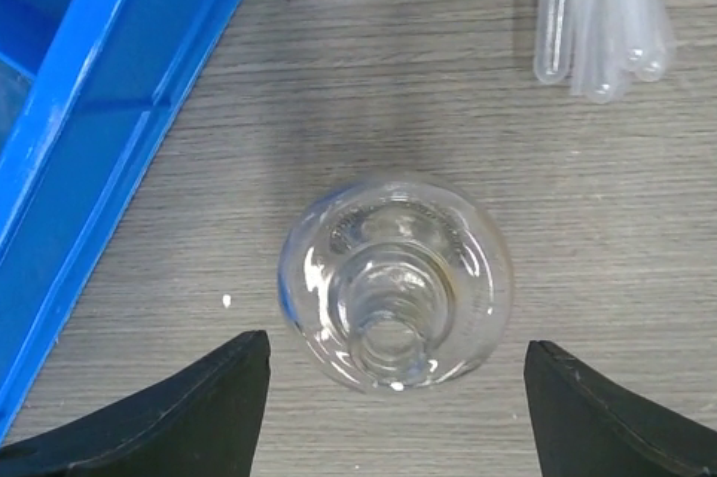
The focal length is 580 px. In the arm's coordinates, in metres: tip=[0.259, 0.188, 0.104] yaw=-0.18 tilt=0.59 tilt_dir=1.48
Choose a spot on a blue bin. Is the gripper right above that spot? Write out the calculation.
Blue bin: at (5, 309)
Spot straight below the gripper: (399, 327)
Gap right in the picture ≈ -0.125 m
Gap up in the picture ≈ 0.001 m
Picture right, in the arm's axes = (cos(yaw), sin(yaw)) = (cos(-0.18), sin(-0.18)) = (0.984, -0.179)
Picture up, in the arm's axes = (-sin(yaw), cos(yaw)) = (0.179, 0.984)
Move = gap right * picture right + gap up * picture up = -0.125 * (0.984, -0.179) + 0.001 * (0.179, 0.984) = (-0.123, 0.023) m
Goal = tip + move = (0.259, 0.188) + (-0.123, 0.023) = (0.136, 0.211) m
Length of the move = sqrt((-0.123)^2 + 0.023^2) = 0.125 m
Lined up (within 0.02 m)? 0.125 >= 0.02, so no
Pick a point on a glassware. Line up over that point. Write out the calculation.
Glassware: at (394, 269)
Spot straight below the gripper: (399, 327)
Gap right in the picture ≈ -0.003 m
Gap up in the picture ≈ 0.015 m
Picture right, in the arm's axes = (cos(yaw), sin(yaw)) = (cos(-0.18), sin(-0.18)) = (0.984, -0.179)
Picture up, in the arm's axes = (-sin(yaw), cos(yaw)) = (0.179, 0.984)
Move = gap right * picture right + gap up * picture up = -0.003 * (0.984, -0.179) + 0.015 * (0.179, 0.984) = (0.000, 0.015) m
Goal = tip + move = (0.259, 0.188) + (0.000, 0.015) = (0.259, 0.203) m
Length of the move = sqrt(0.000^2 + 0.015^2) = 0.015 m
Already lined up (within 0.02 m)? 0.015 < 0.02, so yes
